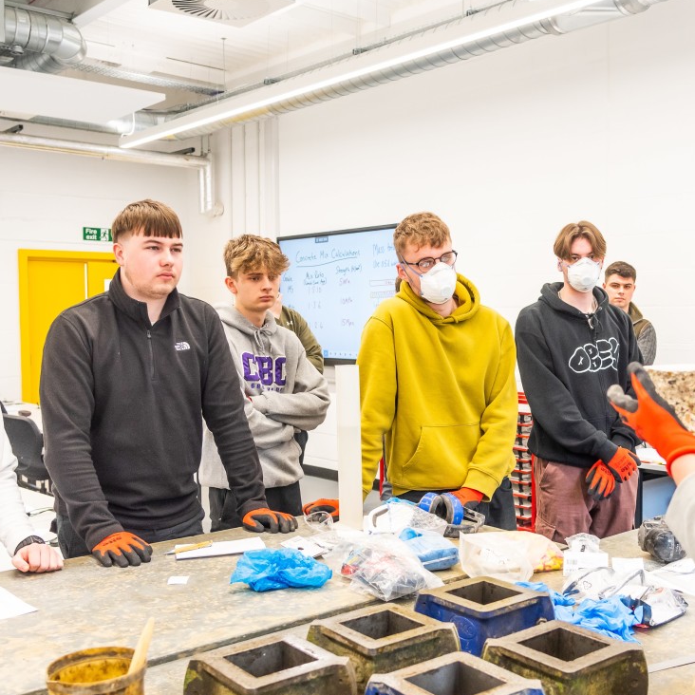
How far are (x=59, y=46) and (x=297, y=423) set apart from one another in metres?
3.83

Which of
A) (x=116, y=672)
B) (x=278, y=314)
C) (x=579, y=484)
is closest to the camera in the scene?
(x=116, y=672)

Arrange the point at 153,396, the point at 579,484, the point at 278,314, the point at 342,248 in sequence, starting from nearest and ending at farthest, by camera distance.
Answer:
the point at 153,396 < the point at 579,484 < the point at 278,314 < the point at 342,248

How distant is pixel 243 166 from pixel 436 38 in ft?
12.5

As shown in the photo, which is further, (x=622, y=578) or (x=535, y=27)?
(x=535, y=27)

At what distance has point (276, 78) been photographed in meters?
6.87

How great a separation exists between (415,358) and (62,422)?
1029 millimetres

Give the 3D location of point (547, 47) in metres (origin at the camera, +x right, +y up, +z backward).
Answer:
(1.27, 1.90, -5.12)

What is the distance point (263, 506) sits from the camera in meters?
2.31

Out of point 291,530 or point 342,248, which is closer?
point 291,530

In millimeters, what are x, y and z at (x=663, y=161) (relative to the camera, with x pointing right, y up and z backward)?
(1786, 1050, -4530)

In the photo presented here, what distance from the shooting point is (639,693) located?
1.16m

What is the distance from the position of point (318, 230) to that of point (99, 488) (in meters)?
5.14

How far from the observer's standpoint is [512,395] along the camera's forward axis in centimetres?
256

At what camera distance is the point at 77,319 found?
6.93 feet

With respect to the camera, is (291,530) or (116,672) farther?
(291,530)

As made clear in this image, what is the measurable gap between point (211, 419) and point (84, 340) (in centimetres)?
43

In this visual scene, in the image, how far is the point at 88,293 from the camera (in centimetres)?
809

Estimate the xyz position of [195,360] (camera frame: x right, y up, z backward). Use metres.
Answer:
(-0.42, -0.04, -2.27)

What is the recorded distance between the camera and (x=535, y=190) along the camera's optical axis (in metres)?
5.25

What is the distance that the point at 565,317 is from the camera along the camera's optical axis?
285 centimetres

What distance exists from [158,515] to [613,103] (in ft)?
12.6

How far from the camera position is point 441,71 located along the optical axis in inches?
230
